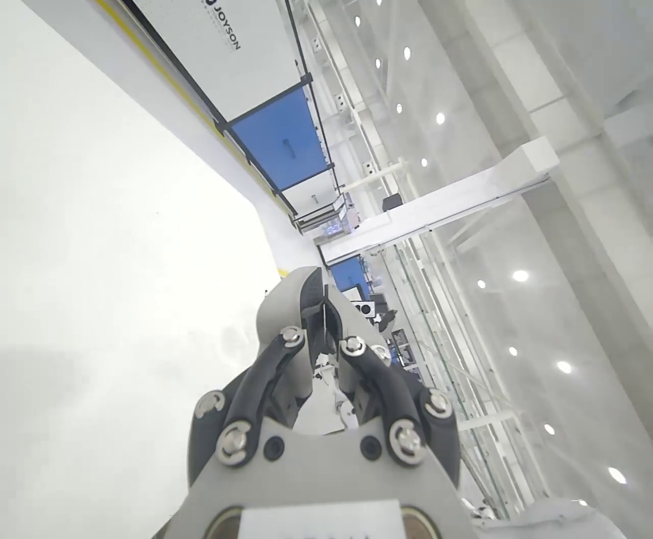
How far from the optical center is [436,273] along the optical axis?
527.1 cm

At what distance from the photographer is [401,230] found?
161.63 inches

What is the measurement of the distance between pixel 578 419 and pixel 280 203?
5.628 m

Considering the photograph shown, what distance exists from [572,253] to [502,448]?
400.2 centimetres

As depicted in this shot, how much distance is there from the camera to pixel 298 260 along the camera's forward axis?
3.230 m

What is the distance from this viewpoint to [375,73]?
221.00 inches

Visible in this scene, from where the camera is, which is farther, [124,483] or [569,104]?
[569,104]

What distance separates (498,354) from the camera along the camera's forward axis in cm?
463.6

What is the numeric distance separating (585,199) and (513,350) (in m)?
2.814

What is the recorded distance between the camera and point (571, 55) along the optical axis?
2.426 metres

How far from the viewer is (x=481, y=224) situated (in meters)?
4.260

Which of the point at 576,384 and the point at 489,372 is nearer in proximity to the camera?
the point at 576,384

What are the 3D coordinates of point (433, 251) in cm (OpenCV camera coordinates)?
(255.7, -76.3, 528.0)

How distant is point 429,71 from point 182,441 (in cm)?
604.7

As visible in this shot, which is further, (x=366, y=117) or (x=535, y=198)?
(x=366, y=117)

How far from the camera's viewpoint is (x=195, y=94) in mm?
1854

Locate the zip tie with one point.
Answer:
[325, 317]

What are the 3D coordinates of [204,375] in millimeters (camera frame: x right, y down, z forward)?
(-163, 125, 314)
